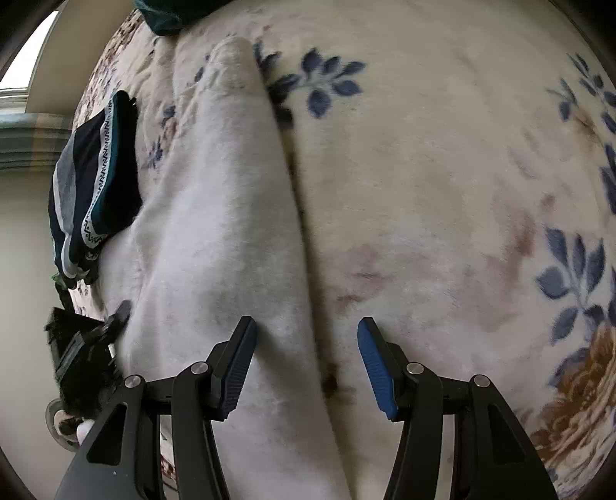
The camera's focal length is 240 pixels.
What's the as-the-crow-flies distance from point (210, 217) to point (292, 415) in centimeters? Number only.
14.1

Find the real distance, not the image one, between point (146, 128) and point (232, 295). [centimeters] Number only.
26.9

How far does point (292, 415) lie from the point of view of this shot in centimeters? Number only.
13.1

